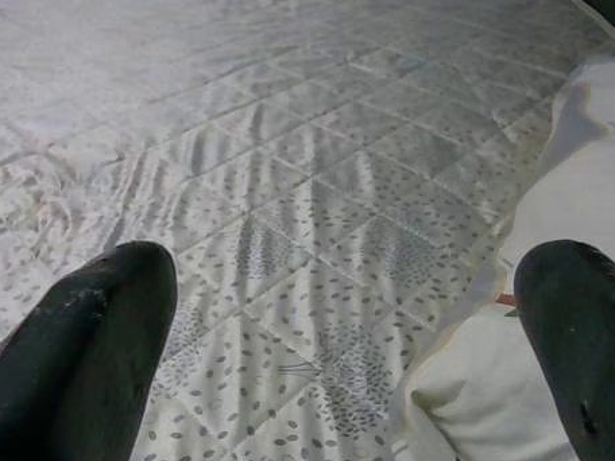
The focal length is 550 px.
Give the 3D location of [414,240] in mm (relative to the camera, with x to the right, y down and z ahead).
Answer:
(110, 10, 560)

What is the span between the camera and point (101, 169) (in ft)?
2.146

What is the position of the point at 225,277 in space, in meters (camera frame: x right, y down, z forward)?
(-0.077, 0.044, 0.521)

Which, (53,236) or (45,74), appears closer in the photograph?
(53,236)

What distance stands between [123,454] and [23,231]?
56.2 cm

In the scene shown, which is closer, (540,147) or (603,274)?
(603,274)

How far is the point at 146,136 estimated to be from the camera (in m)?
0.707

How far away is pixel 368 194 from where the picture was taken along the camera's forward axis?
24.20 inches

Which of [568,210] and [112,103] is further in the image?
[112,103]

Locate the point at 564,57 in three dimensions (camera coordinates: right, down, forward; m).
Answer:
(0.415, -0.280, 0.879)

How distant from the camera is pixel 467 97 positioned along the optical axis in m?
0.785

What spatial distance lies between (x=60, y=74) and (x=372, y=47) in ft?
1.621

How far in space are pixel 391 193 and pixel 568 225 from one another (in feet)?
0.821

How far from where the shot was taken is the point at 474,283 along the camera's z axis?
387mm

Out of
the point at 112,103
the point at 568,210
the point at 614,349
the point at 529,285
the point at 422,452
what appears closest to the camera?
the point at 614,349

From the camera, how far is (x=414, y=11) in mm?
1028

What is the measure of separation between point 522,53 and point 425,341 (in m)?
0.629

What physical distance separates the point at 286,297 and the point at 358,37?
0.599m

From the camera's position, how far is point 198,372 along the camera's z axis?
44.1cm

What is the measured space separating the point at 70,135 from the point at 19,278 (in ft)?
0.836

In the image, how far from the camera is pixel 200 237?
562 millimetres

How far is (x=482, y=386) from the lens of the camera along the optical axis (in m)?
0.318

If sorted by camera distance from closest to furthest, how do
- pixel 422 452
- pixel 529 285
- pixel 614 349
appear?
pixel 614 349
pixel 529 285
pixel 422 452
